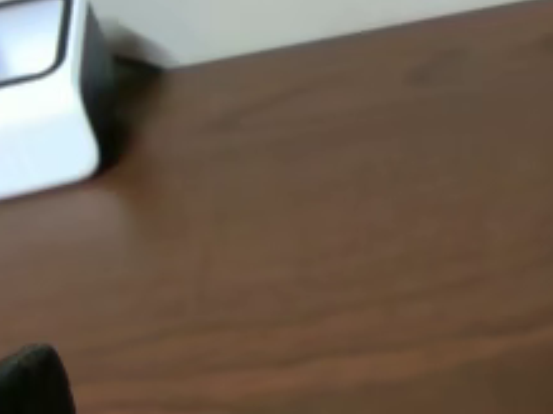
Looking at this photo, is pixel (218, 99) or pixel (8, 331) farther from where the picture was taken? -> My answer is pixel (218, 99).
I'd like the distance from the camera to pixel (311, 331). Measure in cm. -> It's 36.3cm away.
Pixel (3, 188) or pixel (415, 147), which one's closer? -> Should be pixel (415, 147).
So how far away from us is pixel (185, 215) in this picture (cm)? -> I'd say 47.2cm.
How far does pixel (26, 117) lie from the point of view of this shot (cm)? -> Roughly 50.7cm.
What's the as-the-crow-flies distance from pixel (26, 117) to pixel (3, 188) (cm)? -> My estimate is 5.3cm.
